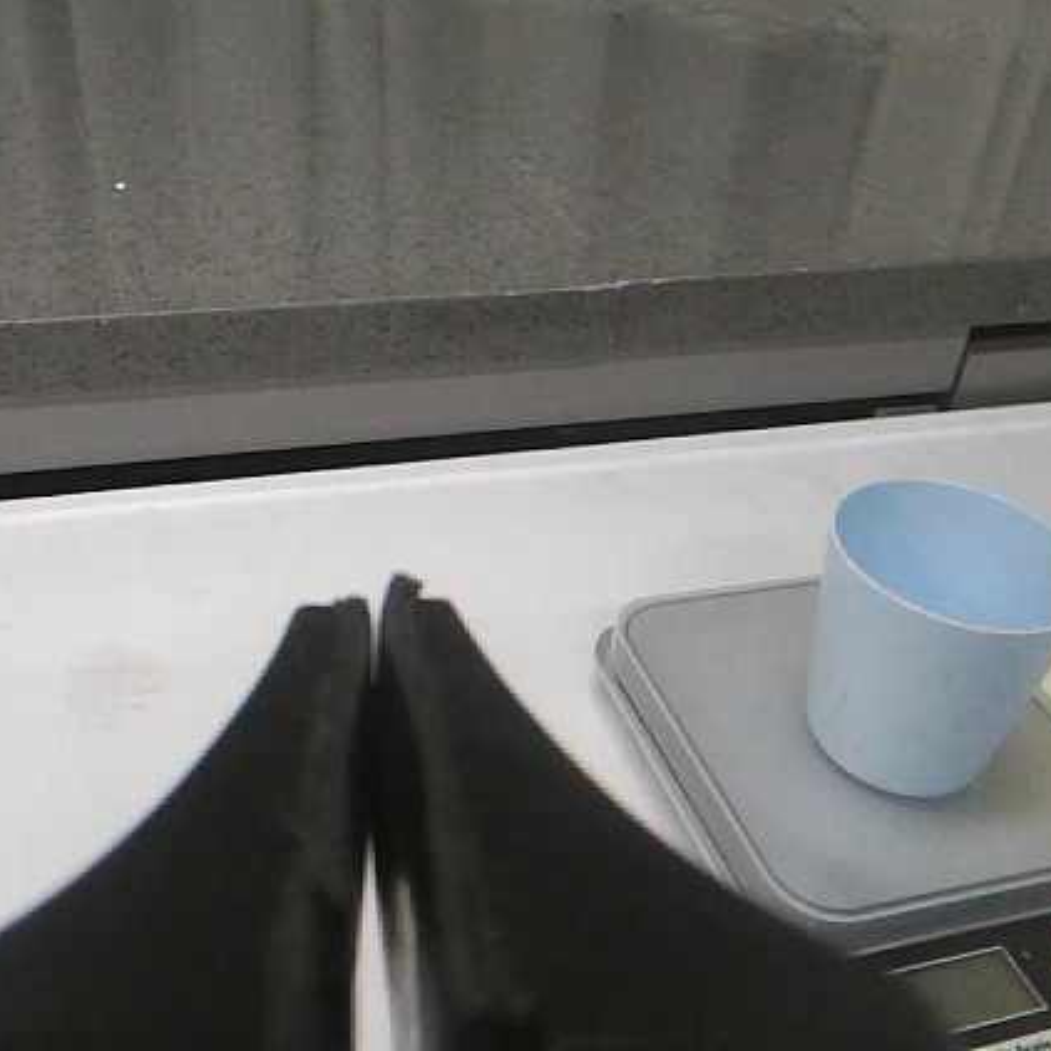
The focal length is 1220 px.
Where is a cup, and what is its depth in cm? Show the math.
Pixel: (942, 689)
Edges: (838, 764), (998, 497)
Size in pixels = √((998 - 838)² + (764 - 497)²) = 311 px
Physical size ≈ 10.0 cm
Distance from the camera = focal length · physical size / size in pixels = 1220 · 10.0 / 311 = 39.2 cm
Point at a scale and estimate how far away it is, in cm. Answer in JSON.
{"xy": [1002, 895], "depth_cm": 37.0}
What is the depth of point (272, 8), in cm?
102.9
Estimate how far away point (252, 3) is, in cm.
103.6
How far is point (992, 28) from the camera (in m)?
1.06
